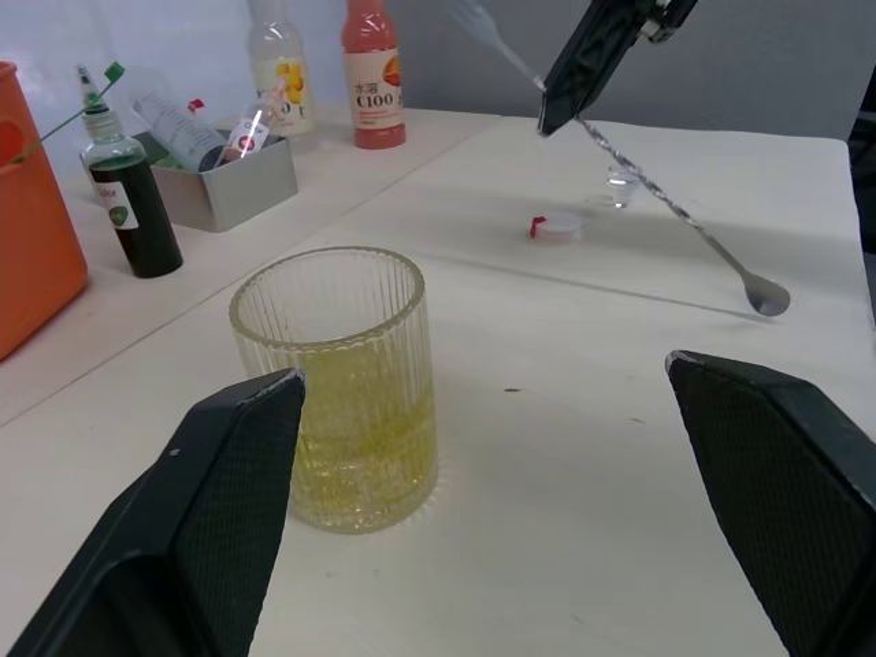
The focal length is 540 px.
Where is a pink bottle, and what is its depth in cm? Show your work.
Pixel: (372, 69)
Endpoints: (347, 77), (400, 70)
Apparent span = √((400 − 347)² + (77 − 70)²) = 53 px
Actual span ≈ 6.1 cm
Depth = focal length × actual span ÷ apparent span = 540 × 6.1 ÷ 53 = 62.2 cm
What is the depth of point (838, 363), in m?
0.278
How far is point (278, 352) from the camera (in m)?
0.173
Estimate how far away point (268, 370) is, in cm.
18.0
